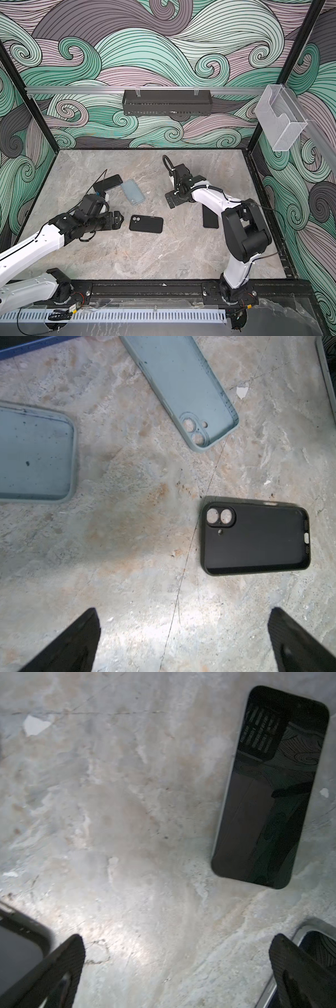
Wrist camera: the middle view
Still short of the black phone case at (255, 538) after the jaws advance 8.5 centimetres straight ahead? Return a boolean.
True

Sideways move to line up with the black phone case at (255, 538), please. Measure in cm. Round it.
Right 9 centimetres

